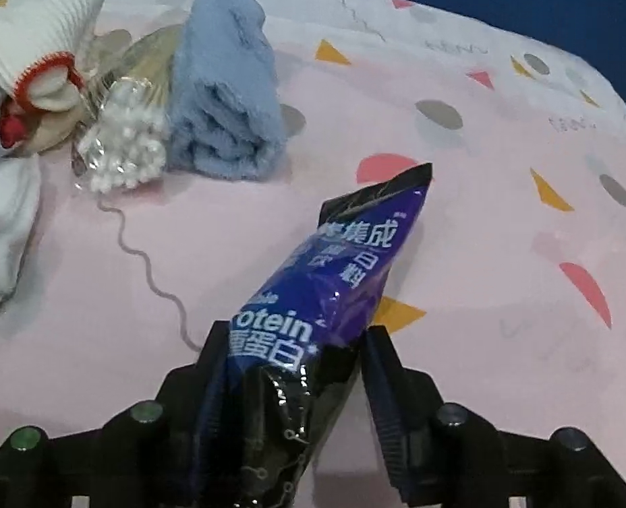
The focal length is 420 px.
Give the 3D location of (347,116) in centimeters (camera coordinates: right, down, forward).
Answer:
(1.9, -7.4, 21.6)

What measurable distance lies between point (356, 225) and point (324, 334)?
0.043 m

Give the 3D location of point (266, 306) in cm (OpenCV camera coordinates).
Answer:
(-1.1, 1.3, 10.2)

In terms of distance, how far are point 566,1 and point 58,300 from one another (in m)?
0.527

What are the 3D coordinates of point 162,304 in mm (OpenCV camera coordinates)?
(-50, 18, 133)

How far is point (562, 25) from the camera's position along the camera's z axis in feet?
1.189

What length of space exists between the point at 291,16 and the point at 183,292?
25.6cm

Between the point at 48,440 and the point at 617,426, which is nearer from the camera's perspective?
the point at 48,440

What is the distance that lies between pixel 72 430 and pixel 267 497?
6.6cm

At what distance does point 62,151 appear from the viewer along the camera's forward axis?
16.6 cm

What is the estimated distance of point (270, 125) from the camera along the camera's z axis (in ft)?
0.516

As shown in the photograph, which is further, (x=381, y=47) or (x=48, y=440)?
(x=381, y=47)

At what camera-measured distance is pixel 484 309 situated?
6.06 inches

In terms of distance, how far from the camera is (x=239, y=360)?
9.4 centimetres

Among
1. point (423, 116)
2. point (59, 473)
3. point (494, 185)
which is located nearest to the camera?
point (59, 473)

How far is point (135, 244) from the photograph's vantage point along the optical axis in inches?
5.69

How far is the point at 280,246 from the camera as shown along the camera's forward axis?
156 millimetres

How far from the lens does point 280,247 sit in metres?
0.156

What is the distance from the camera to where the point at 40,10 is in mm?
144

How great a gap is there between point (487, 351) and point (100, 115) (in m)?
0.171

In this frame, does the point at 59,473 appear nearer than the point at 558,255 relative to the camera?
Yes

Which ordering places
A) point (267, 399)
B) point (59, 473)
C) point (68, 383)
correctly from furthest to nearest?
point (68, 383) > point (267, 399) > point (59, 473)

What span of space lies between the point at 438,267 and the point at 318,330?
3.20 inches
